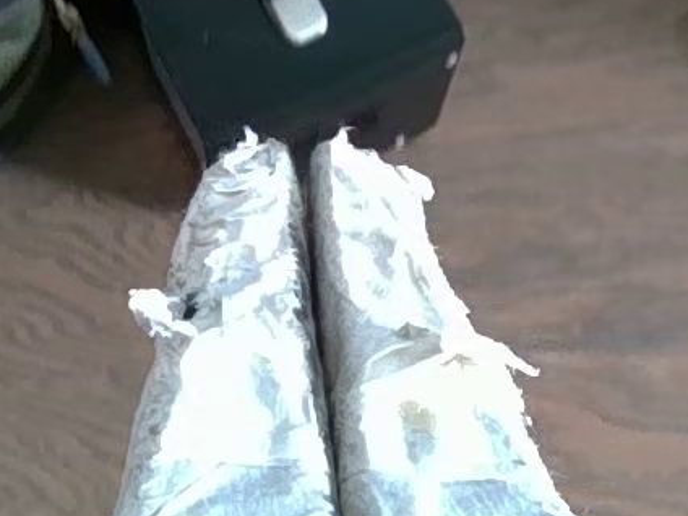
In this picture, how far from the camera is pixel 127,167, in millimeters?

Maybe 728 mm.

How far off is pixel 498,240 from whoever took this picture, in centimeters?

72.4 cm, roughly.

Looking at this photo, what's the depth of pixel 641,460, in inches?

It's 27.0 in away.

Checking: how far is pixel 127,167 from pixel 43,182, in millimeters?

Roughly 61 mm in a straight line.

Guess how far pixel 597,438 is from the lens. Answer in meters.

0.687 m, roughly.

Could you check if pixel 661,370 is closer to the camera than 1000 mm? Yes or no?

Yes.

